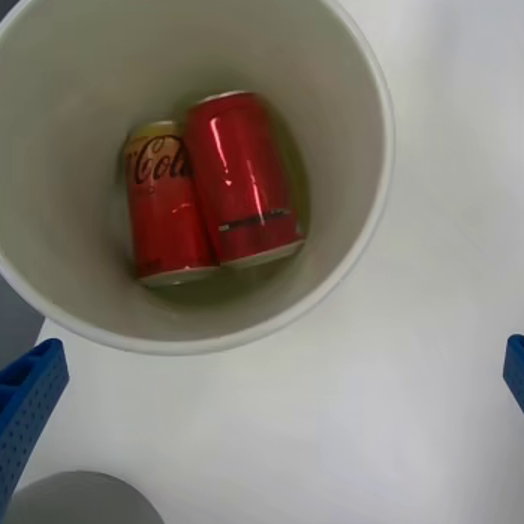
(1) teleop here, will the can seen at (243, 192) fit between the pads at 5 cm open? Reply YES or NO.
Solution: NO
(2) Need to know how long the can seen at (243, 192) is before moving on. Measure in cm. Leave out the unit.
Solution: 12.3
(3) i need the depth for the can seen at (243, 192)
Measure in cm. Leave out the unit.
Solution: 40.0
